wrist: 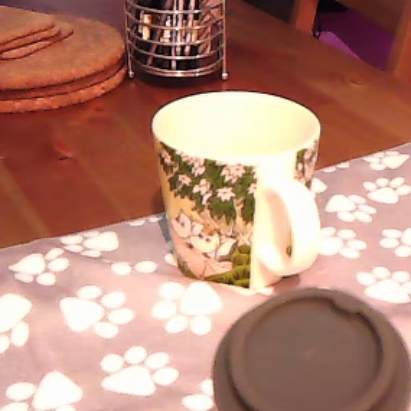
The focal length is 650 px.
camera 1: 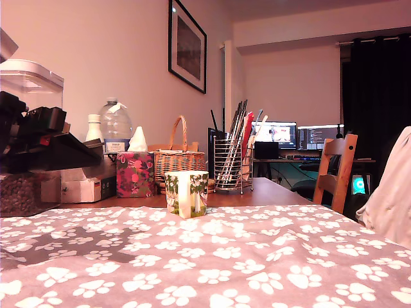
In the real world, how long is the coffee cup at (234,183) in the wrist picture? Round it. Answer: 11cm.
